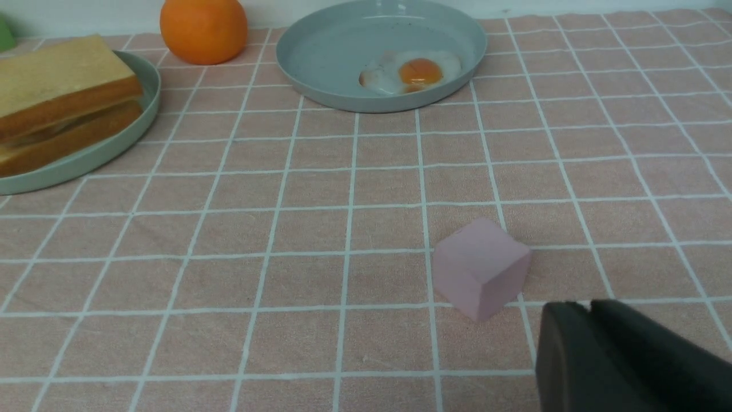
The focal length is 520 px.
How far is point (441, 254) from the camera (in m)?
0.260
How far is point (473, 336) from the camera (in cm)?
26.5
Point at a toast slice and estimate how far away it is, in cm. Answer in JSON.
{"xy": [67, 80], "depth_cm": 36.4}
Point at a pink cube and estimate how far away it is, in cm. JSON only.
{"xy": [481, 261], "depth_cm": 25.2}
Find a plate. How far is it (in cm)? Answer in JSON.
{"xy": [341, 36], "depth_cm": 51.9}
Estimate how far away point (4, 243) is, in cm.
33.2
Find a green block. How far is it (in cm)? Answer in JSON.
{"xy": [6, 36], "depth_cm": 52.3}
